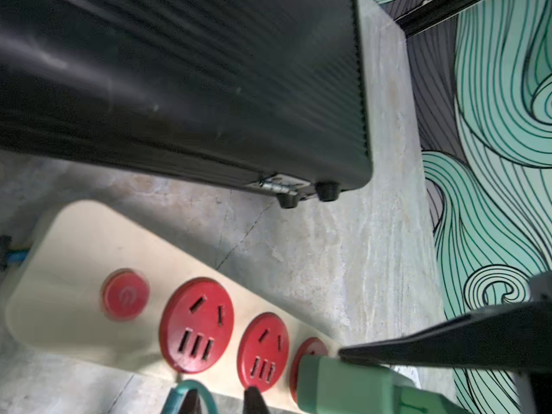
Q: What's the distance to the black case at (127, 78) from the camera position? Reply in plain English.
A: Close to 2.9 inches.
Q: Which is farther from the spot the photo was taken from, pixel (36, 110) or pixel (357, 223)? Reply in plain English.
A: Pixel (357, 223), by depth.
Q: Is pixel (226, 221) or pixel (42, 182) the nearer one? Reply in plain English.
A: Pixel (42, 182) is closer.
Q: is pixel (286, 44) more distant from the lens than pixel (76, 97)
Reply YES or NO.
A: YES
Q: Please tell me the depth of pixel (187, 322) as seen from the camera. Reply in plain English.
A: 4.3 inches from the camera.
Q: Now find how far pixel (42, 182) is from the black case at (127, 78). Reply in plain English.
A: I get 2.5 inches.
Q: how far is pixel (76, 97) from pixel (36, 110) in real life
Reply in plain English.
A: They're about 0.5 inches apart.
